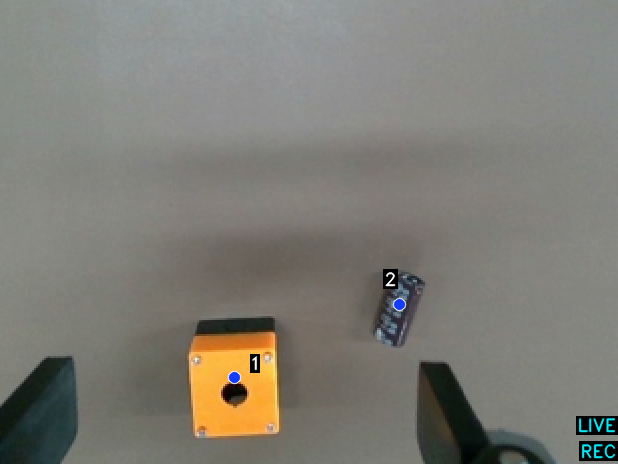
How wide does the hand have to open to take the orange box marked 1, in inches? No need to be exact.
3
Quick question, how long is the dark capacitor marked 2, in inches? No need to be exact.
3
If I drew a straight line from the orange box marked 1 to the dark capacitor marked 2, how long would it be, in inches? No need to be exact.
6
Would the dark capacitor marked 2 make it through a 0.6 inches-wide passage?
no
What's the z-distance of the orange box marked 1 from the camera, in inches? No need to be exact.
19
